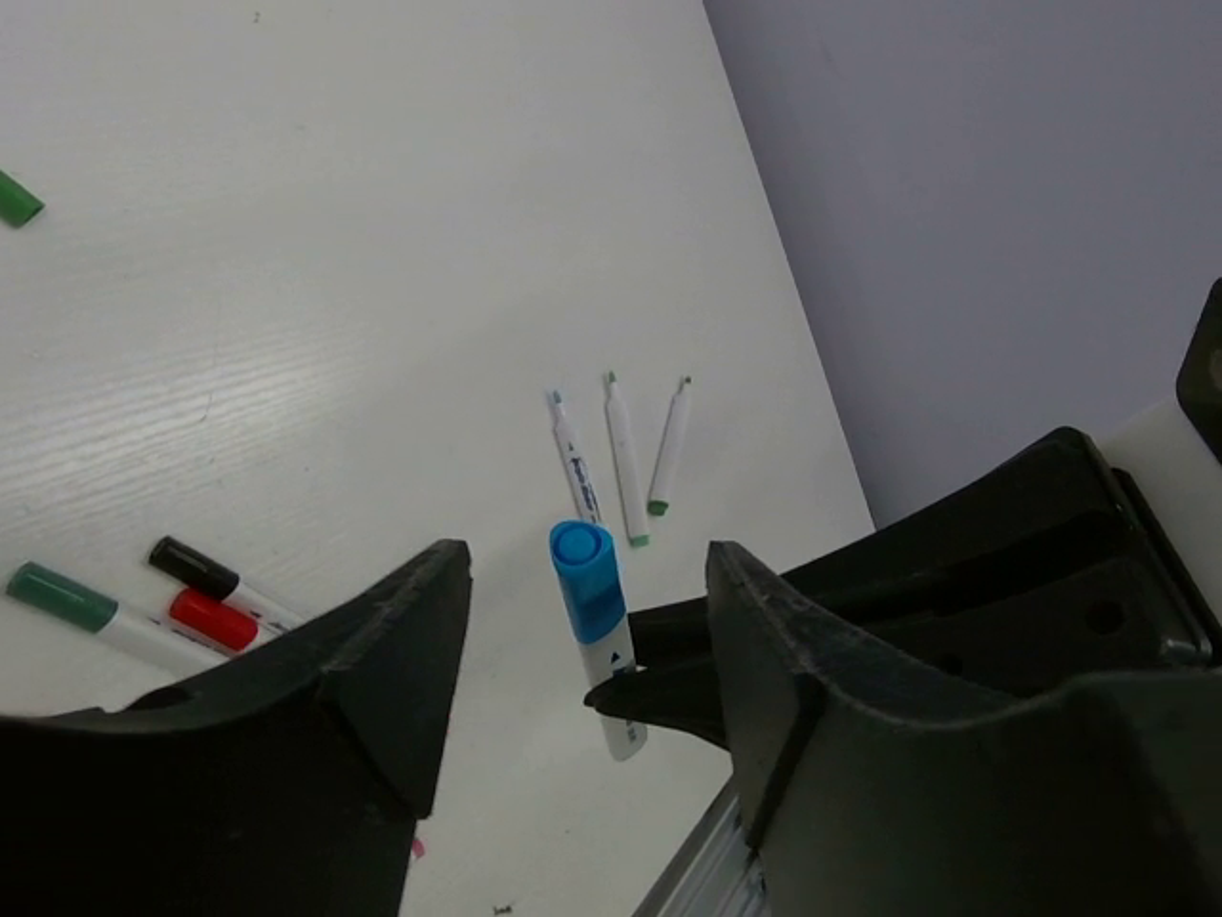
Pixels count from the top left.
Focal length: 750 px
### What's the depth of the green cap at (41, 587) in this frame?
It's 24.3 centimetres away.

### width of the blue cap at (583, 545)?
1.2 centimetres or so.

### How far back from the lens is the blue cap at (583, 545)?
14.2 centimetres from the camera.

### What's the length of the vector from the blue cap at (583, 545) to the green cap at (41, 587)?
It comes to 21.0 centimetres.

